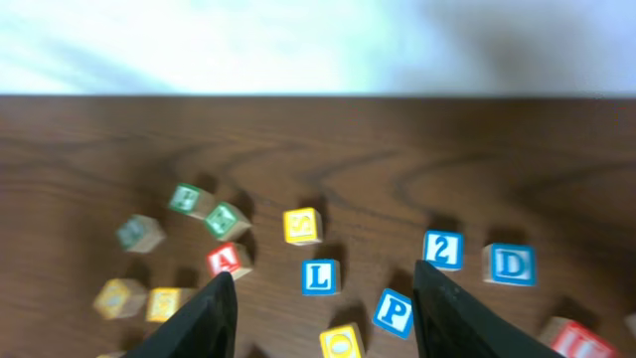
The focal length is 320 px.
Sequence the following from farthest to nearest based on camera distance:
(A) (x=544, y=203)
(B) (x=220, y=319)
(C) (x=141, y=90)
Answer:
(C) (x=141, y=90), (A) (x=544, y=203), (B) (x=220, y=319)

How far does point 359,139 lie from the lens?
0.36 metres

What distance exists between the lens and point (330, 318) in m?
0.30

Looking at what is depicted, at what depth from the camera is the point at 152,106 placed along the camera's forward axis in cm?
45.1

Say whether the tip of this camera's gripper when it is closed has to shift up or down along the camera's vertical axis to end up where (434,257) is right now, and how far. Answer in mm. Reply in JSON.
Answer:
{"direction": "down", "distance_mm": 32}

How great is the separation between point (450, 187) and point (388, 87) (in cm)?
12.6

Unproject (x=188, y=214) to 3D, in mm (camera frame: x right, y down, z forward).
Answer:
(-138, 40, 350)

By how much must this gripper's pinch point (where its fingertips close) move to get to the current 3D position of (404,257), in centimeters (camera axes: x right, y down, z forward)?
(8.6, 4.1, 21.1)

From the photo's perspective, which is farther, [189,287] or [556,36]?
[189,287]

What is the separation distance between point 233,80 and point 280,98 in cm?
6.1

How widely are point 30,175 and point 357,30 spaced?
1.668ft

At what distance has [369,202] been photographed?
331 millimetres

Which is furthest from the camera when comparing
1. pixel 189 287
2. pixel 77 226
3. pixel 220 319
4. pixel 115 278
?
pixel 77 226

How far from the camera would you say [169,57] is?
367 mm

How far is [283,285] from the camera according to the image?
0.33 metres

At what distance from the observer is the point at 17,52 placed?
412 mm

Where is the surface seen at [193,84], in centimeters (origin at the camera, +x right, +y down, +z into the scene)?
(-15.6, -12.0, 41.3)

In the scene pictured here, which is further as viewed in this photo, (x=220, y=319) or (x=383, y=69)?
(x=383, y=69)

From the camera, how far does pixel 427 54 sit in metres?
0.29

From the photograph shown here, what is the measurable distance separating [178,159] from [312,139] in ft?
0.58

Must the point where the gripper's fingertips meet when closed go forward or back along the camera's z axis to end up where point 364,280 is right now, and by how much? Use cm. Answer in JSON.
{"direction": "forward", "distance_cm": 21.3}

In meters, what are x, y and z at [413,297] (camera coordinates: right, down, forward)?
(0.029, 0.035, 0.094)

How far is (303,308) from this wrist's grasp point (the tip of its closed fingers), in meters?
0.24

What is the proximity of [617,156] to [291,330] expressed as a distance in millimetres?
340

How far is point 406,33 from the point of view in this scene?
0.28 m

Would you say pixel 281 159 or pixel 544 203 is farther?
pixel 281 159

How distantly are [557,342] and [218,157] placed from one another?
36.7cm
